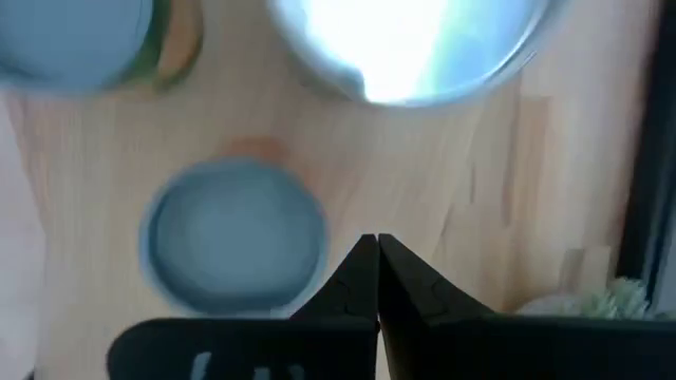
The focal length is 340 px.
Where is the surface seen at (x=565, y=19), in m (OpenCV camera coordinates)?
(0.144, -0.110, 0.217)

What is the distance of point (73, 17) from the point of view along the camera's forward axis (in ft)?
0.32

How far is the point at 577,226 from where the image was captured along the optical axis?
25.6 cm

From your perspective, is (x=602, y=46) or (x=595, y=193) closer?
(x=602, y=46)

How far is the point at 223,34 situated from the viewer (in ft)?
0.50

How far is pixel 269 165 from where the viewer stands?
16.8 cm

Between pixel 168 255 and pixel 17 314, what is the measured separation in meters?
0.13

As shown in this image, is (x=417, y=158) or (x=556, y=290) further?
(x=556, y=290)

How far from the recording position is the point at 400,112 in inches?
6.73

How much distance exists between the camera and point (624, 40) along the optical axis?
8.91 inches

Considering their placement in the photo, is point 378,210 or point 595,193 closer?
point 378,210

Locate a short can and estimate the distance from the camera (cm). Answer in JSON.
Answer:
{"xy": [235, 235], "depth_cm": 17.1}

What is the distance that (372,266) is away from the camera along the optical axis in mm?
81

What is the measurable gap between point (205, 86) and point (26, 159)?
0.12 metres

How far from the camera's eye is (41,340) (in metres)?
0.17

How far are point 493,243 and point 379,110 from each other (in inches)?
5.70

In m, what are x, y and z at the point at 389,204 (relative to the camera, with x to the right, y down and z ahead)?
(0.025, 0.007, 0.182)

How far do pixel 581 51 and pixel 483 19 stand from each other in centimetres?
10.6
